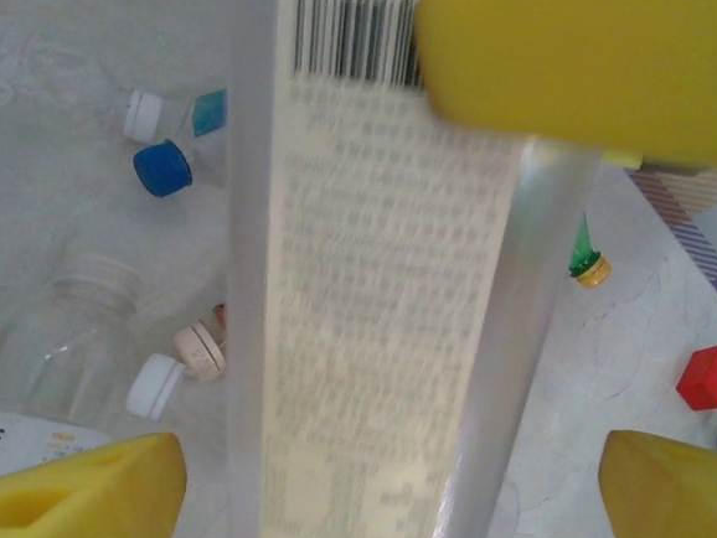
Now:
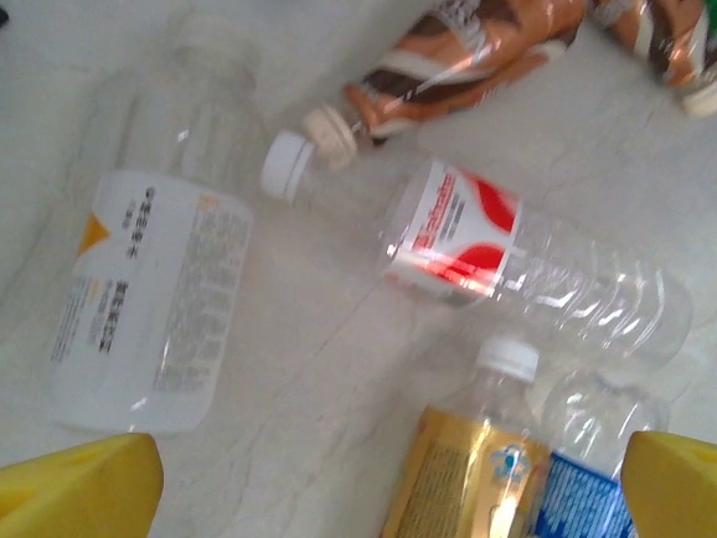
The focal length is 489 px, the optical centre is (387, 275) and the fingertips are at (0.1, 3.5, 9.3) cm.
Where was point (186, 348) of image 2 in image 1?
out of view
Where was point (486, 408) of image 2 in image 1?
out of view
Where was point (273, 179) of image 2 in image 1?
[140, 401]
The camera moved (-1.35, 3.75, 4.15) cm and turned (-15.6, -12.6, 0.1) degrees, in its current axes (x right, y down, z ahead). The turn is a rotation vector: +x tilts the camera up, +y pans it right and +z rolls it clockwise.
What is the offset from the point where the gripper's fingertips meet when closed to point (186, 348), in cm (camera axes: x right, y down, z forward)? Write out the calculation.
Match in image 1: out of view, so can't triangulate
Depth ≈ 18.9 cm
Right of the camera = (x − centre x) × depth / focal length = (186 − 387) × 18.9 / 489 = -7.8 cm
Down from the camera = (y − centre y) × depth / focal length = (348 − 275) × 18.9 / 489 = 2.8 cm
Offset = (right, down, depth) − fingertips = (-7.8, 2.8, 18.9) − (0.1, 3.5, 9.3) = (-7.9, -0.7, 9.6) cm
Between the fingers? no
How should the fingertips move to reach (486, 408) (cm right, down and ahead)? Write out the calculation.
Match in image 1: out of view, so can't triangulate
Depth ≈ 23.7 cm
Right of the camera = (x − centre x) × depth / focal length = (486 − 387) × 23.7 / 489 = 4.8 cm
Down from the camera = (y − centre y) × depth / focal length = (408 − 275) × 23.7 / 489 = 6.4 cm
Offset = (right, down, depth) − fingertips = (4.8, 6.4, 23.7) − (0.1, 3.5, 9.3) = (4.7, 2.9, 14.4) cm
Between the fingers? no
